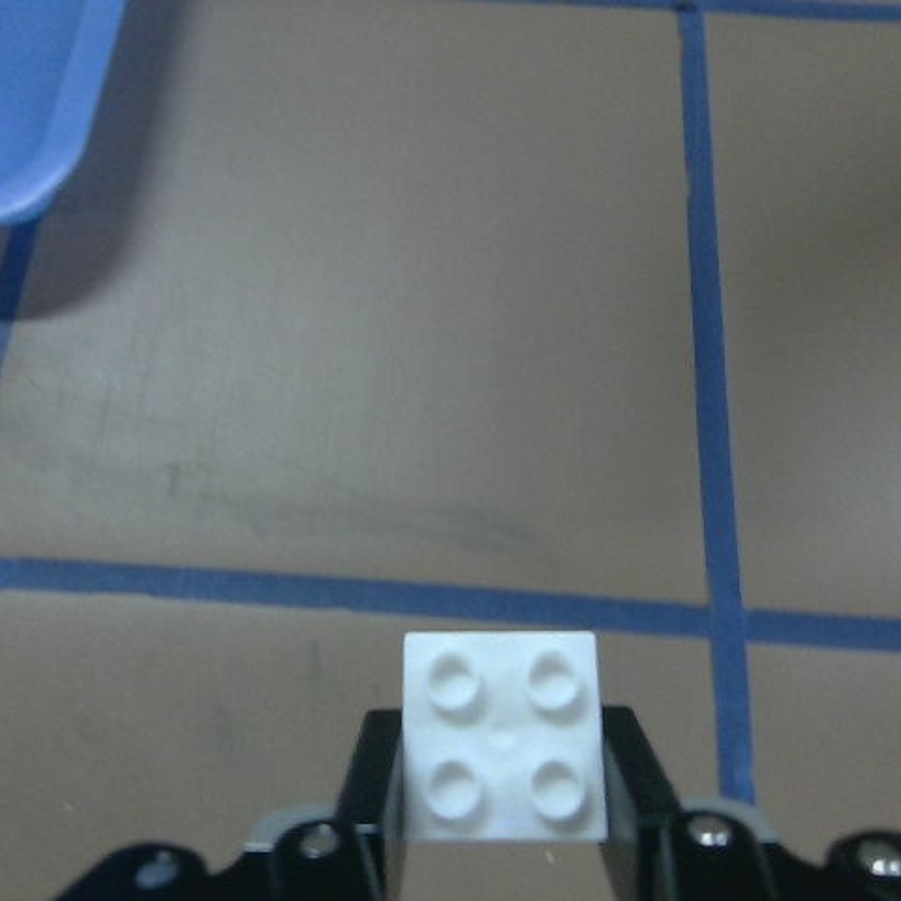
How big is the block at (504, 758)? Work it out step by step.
Real size: about 3.3 cm
Opposite edges: (504, 633), (504, 839)
Size in the image = 839 - 633 = 206 px
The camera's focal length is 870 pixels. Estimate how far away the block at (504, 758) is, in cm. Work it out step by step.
Depth = focal length * real size / size in the image = 870 * 3.3 / 206 = 13.9 cm
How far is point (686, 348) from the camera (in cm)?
28.8
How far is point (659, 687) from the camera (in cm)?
24.8
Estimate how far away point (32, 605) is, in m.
0.259
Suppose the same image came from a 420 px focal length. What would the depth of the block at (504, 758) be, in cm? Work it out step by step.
Depth = focal length * real size / size in the image = 420 * 3.3 / 206 = 6.7 cm
